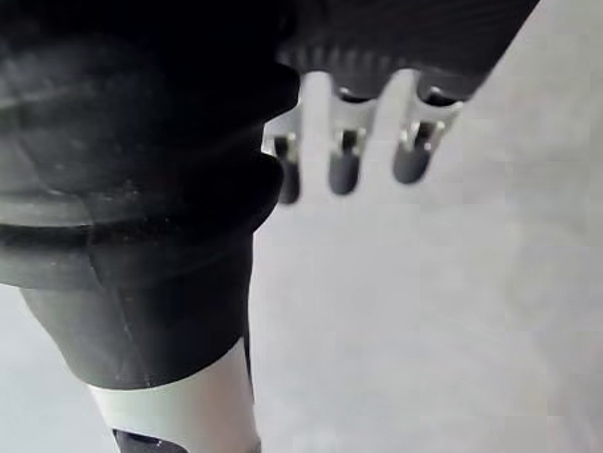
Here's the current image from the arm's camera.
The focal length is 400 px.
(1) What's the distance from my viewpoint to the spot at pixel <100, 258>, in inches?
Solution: 2.2 in
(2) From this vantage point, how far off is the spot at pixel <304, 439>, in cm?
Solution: 28.3 cm
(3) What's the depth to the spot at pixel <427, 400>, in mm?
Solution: 299 mm
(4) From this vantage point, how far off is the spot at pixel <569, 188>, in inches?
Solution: 14.7 in
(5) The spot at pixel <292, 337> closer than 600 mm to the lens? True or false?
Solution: True
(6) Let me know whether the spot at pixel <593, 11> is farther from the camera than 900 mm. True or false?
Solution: False
